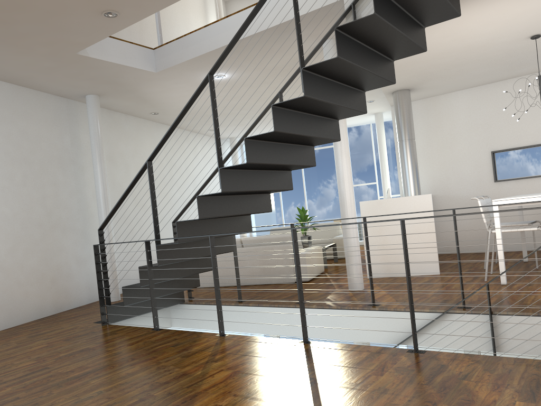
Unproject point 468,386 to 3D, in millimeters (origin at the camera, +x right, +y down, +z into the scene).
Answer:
(831, 718, 1962)

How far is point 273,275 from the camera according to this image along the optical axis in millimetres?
5420

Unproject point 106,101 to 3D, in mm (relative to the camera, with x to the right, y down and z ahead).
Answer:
(-2006, -1398, 5747)

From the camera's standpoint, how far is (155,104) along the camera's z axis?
6169mm

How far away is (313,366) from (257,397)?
44cm

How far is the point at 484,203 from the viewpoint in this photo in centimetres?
446

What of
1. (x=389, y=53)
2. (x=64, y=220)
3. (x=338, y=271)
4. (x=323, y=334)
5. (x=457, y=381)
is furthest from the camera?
(x=338, y=271)

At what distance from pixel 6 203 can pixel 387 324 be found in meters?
3.72

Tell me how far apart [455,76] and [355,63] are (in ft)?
10.7

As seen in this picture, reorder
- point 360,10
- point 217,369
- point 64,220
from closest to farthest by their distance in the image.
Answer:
point 217,369
point 360,10
point 64,220

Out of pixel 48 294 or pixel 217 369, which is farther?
pixel 48 294

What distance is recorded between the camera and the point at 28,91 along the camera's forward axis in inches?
194

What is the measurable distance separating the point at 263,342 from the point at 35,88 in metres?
3.83

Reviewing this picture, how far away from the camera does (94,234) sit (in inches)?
223

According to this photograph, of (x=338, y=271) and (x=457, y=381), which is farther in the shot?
(x=338, y=271)

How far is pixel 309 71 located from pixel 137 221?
427 centimetres

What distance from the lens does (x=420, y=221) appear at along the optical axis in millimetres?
4920

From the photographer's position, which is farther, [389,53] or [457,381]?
[389,53]

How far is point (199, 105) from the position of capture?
647 centimetres

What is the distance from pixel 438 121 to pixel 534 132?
121 centimetres

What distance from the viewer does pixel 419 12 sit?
301cm

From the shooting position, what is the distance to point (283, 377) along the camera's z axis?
90.7 inches

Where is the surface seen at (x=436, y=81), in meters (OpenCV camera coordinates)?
(2.02, -1.62, 5.70)
